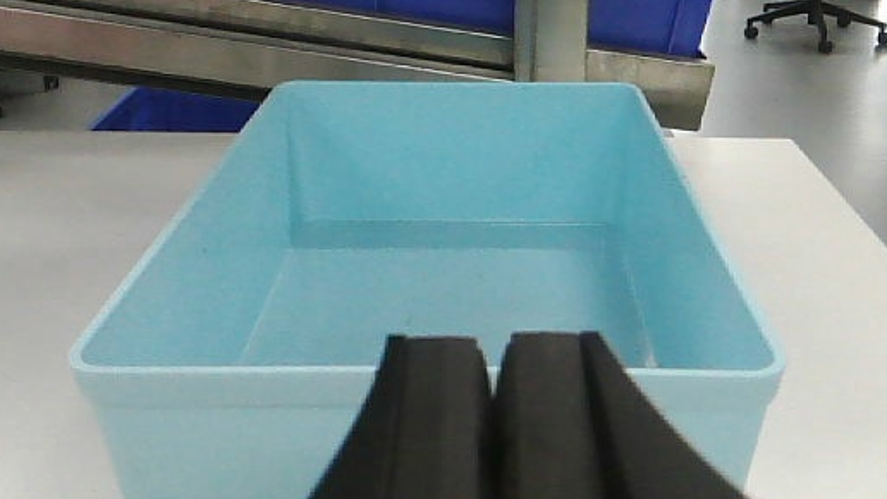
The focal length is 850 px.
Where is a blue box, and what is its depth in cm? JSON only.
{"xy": [449, 233], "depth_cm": 56.2}
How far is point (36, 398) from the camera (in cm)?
41.8
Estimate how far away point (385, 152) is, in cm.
55.7
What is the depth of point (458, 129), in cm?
55.0
